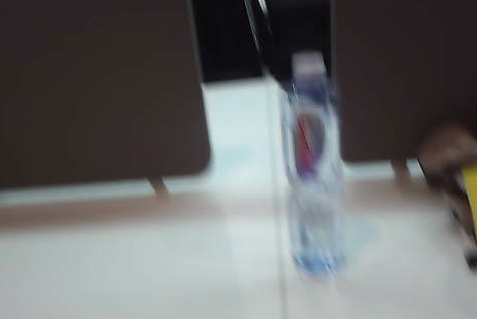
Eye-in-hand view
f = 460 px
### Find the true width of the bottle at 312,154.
0.06 meters

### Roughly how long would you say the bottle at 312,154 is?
0.25 meters

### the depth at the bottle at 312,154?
0.48 meters

